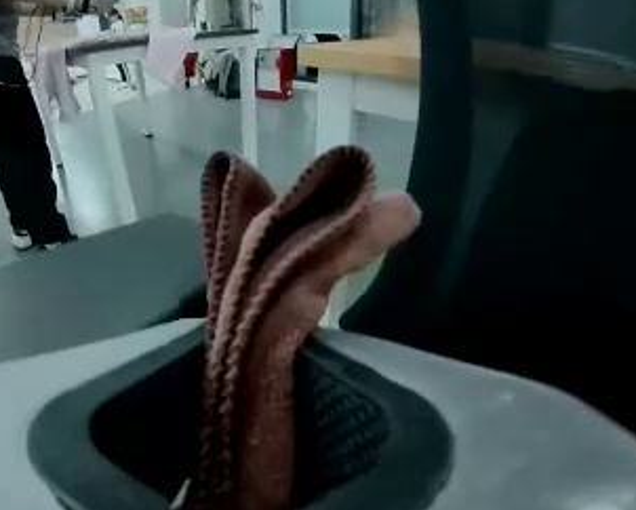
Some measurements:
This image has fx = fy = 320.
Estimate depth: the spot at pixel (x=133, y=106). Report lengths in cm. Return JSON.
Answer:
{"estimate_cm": 258.8}
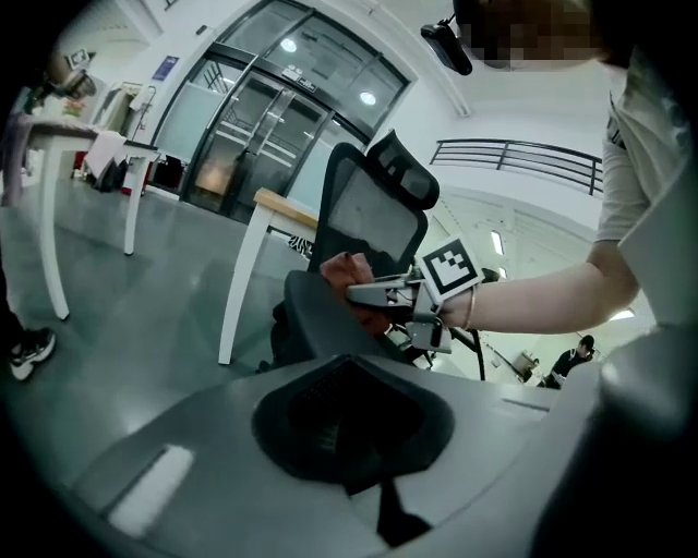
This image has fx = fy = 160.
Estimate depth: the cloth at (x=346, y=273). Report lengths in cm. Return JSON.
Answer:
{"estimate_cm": 27.7}
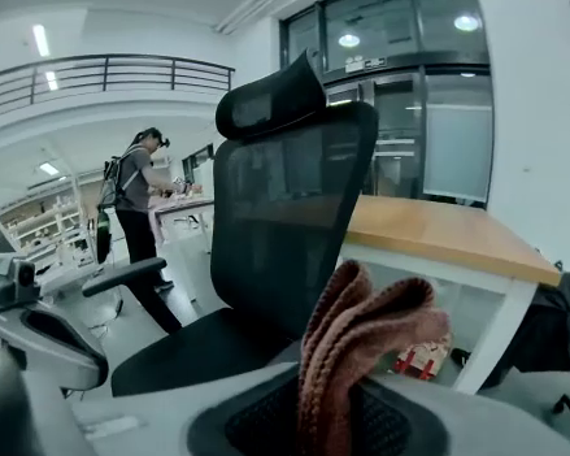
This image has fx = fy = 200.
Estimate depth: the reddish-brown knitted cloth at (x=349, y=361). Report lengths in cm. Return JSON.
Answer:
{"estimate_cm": 6.8}
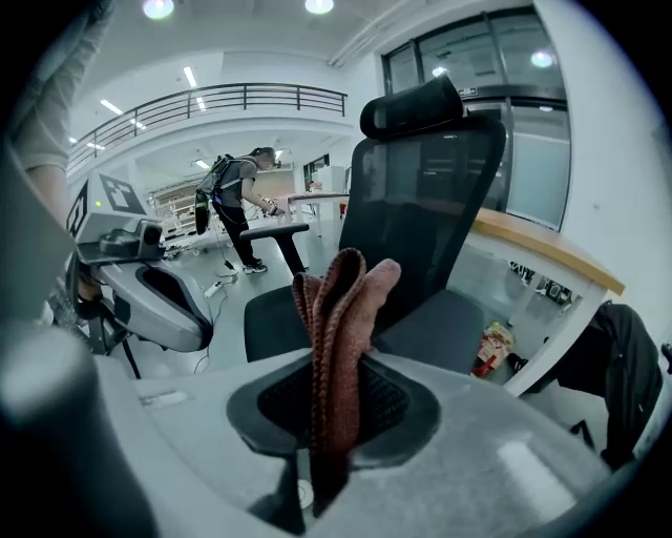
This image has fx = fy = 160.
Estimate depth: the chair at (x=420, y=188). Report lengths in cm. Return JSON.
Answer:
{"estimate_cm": 36.3}
